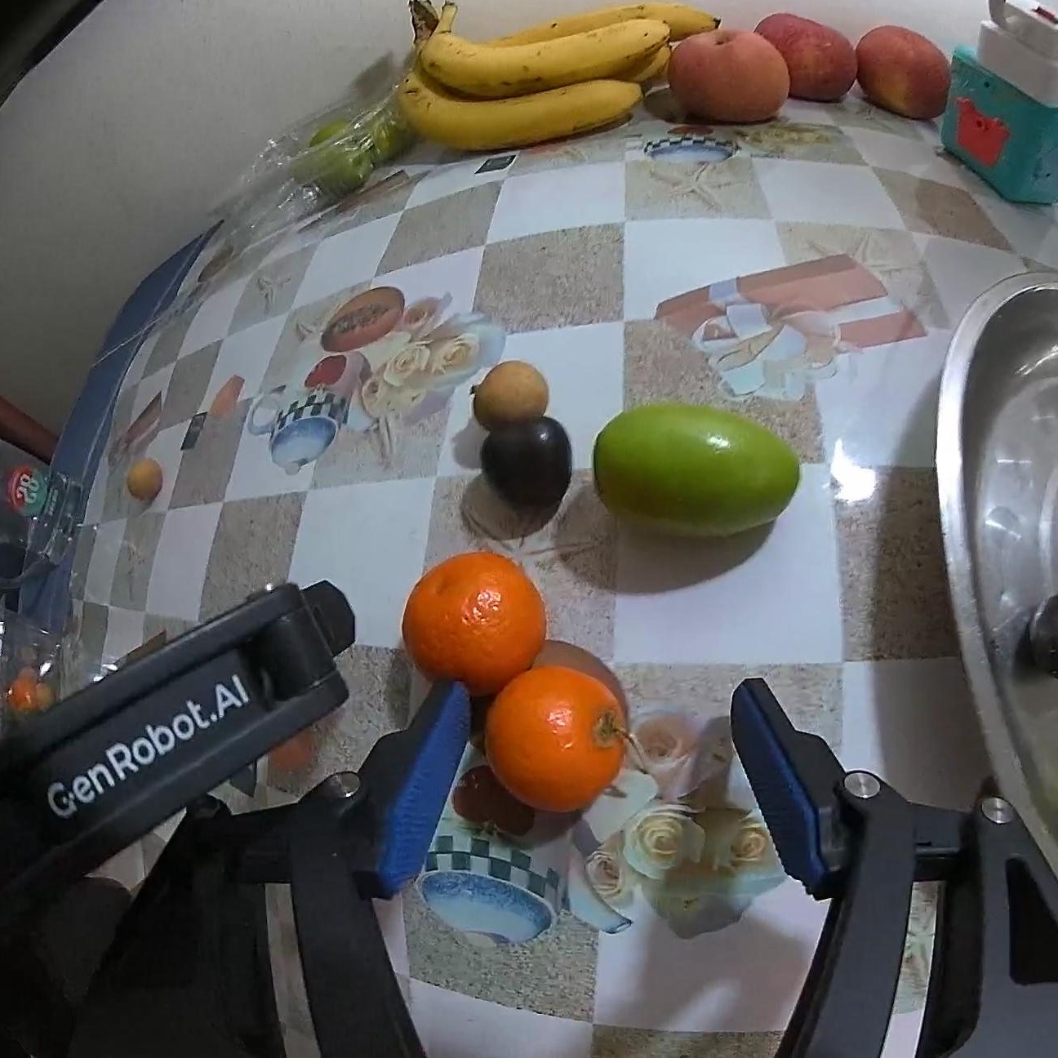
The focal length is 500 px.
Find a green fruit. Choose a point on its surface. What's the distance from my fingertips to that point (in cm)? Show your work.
Where the fingertips would meet: at (599, 696), depth ≈ 12.9 cm
Green fruit: at (673, 466), depth ≈ 12.4 cm
Forward = object depth - fingertip depth = 12.4 - 12.9 = -0.5 cm
Right of the fingertips ≈ 1.8 cm
Down from the fingertips ≈ -6.0 cm
Straight-line distance = √(forward² + right² + down²) = √((-0.5)² + 1.8² + (-6.0)²) = 6.3 cm
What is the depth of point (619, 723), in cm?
11.9
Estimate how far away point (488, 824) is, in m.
0.14
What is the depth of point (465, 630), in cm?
12.2
